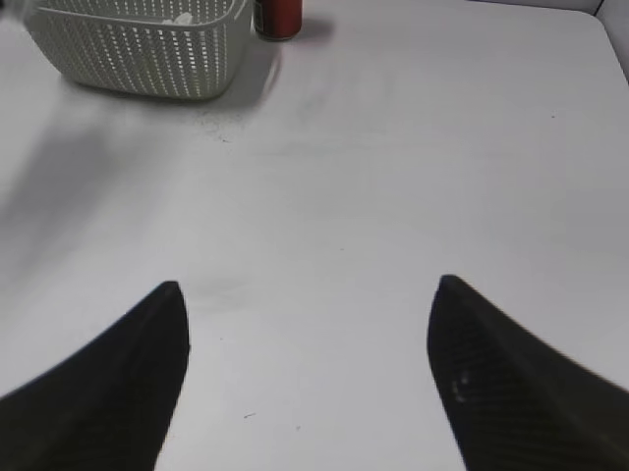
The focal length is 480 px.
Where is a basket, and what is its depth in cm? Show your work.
Location: (112, 44)
Edges: (40, 50), (244, 50)
Span in pixels = 244 - 40 = 204 px
Actual span ≈ 18.2 cm
Depth = focal length · actual span / span in pixels = 480 · 18.2 / 204 = 42.8 cm
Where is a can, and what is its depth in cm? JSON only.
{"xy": [276, 17], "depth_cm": 49.0}
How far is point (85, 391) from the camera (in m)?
0.074
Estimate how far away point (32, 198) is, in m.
0.396
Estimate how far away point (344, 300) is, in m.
0.340
